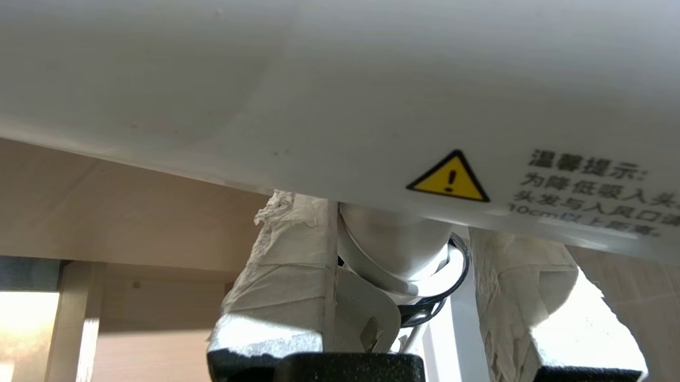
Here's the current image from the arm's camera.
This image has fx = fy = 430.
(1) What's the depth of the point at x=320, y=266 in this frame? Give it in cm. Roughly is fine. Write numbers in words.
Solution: nine centimetres
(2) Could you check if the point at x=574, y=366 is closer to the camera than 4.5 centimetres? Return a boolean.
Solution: false
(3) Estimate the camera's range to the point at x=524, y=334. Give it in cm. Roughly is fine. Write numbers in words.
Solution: eight centimetres
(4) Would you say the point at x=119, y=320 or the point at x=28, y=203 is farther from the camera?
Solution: the point at x=119, y=320
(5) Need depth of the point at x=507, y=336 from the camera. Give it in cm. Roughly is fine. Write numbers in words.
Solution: nine centimetres
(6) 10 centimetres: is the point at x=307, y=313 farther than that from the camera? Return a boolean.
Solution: false
